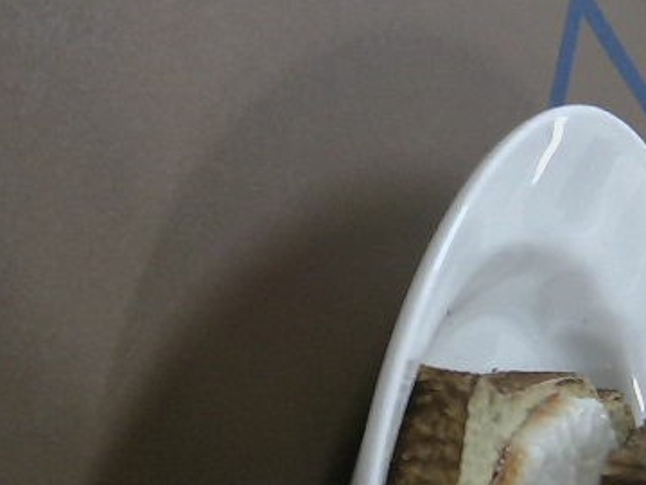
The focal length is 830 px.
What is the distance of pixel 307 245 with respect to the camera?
17.9 centimetres

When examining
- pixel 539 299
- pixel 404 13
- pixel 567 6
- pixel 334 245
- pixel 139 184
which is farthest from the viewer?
pixel 567 6

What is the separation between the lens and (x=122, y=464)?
0.463 feet

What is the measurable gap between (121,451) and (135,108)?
5.9 centimetres

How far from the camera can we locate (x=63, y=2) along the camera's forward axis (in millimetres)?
132

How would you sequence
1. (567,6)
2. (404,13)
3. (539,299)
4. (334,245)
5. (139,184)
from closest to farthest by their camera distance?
(139,184)
(334,245)
(404,13)
(539,299)
(567,6)

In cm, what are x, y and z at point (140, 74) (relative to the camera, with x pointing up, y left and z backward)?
(2.9, 3.1, -14.4)

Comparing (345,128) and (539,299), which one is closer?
(345,128)

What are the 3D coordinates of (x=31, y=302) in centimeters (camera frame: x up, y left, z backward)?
(-0.9, 4.5, -12.8)

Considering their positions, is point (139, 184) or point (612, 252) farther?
point (612, 252)

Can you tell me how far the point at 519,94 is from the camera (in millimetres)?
253

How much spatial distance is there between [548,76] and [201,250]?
155 millimetres

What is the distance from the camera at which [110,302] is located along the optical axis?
139 millimetres

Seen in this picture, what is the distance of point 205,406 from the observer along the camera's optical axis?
0.512ft

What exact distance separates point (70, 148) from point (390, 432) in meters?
0.072

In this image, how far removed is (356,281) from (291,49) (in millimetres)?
54

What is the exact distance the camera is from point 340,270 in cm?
18.7

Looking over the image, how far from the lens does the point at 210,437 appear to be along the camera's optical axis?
15.7 centimetres

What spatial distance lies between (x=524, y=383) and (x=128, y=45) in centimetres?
10.5

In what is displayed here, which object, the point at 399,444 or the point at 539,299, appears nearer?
the point at 399,444

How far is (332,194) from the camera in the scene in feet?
0.608

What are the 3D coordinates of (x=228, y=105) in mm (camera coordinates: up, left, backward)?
(26, 18, -160)

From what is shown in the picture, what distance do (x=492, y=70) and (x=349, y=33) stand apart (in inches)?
2.58
